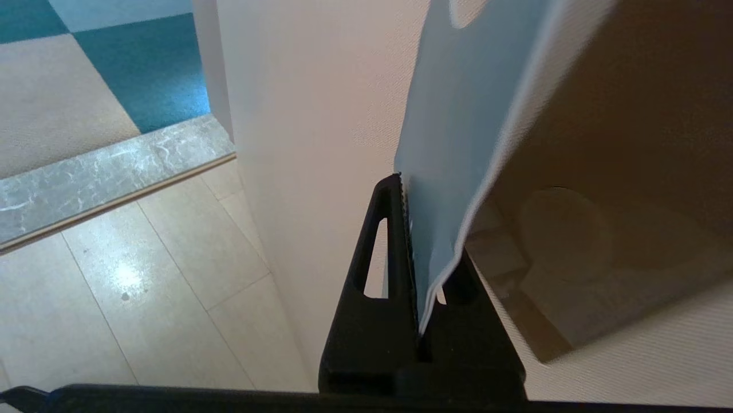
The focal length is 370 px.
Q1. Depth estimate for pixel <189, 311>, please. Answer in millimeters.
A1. 974 millimeters

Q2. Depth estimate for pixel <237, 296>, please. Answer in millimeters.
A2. 1019 millimeters

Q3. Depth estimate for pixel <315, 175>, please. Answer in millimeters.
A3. 460 millimeters

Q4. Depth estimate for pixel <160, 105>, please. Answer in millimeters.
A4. 1397 millimeters

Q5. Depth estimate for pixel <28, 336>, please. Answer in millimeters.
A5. 877 millimeters

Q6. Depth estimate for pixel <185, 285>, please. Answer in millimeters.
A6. 1013 millimeters

